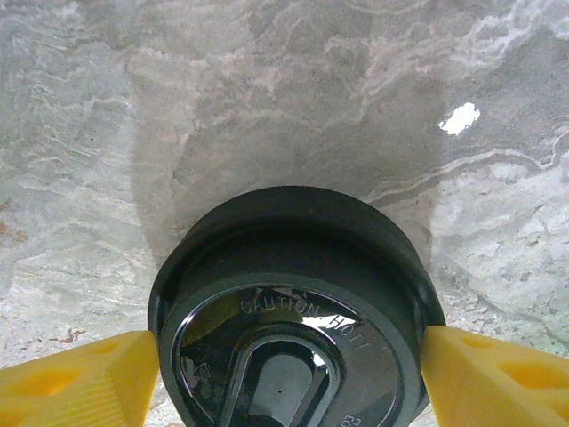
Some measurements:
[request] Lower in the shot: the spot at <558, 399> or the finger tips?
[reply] In the shot, the spot at <558, 399> appears lower than the finger tips.
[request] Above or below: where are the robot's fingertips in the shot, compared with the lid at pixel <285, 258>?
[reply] The robot's fingertips appear below the lid at pixel <285, 258> in the shot.
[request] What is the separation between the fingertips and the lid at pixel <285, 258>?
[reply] 2.6 centimetres from the fingertips.
